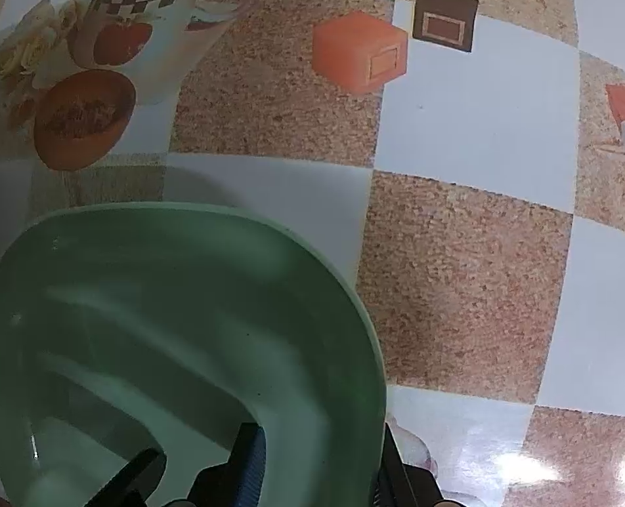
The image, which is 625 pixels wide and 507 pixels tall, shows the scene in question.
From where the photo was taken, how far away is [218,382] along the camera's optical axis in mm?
108

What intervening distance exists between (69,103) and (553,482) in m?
0.216

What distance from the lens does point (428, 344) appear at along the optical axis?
111 millimetres

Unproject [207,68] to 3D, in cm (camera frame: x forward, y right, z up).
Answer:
(11.5, -3.2, 5.9)

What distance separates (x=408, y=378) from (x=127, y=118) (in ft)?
0.398

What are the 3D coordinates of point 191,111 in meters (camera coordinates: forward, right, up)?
(0.116, -0.037, 0.045)

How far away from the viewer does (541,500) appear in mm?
103

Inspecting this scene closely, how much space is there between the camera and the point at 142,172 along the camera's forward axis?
0.119 metres

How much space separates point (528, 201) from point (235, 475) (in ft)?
0.346

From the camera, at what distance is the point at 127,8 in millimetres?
118

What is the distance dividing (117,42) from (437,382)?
15.7 centimetres

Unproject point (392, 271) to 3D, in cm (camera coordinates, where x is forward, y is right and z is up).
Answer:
(11.2, 2.2, -0.5)

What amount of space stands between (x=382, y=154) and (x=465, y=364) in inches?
2.54

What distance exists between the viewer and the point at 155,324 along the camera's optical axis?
0.109 m

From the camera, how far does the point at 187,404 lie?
10.9 centimetres

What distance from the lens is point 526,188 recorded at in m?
0.104

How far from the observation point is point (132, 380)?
0.112 metres

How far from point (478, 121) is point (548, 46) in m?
0.040
